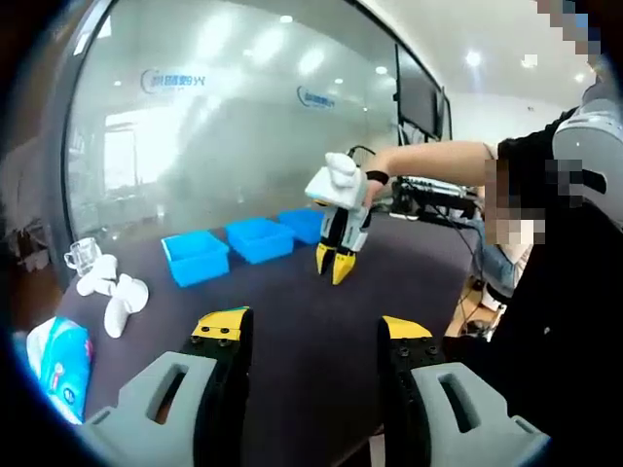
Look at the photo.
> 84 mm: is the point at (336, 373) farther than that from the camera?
Yes
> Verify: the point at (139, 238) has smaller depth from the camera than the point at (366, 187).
No
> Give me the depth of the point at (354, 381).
158 mm
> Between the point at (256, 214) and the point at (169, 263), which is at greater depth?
The point at (256, 214)
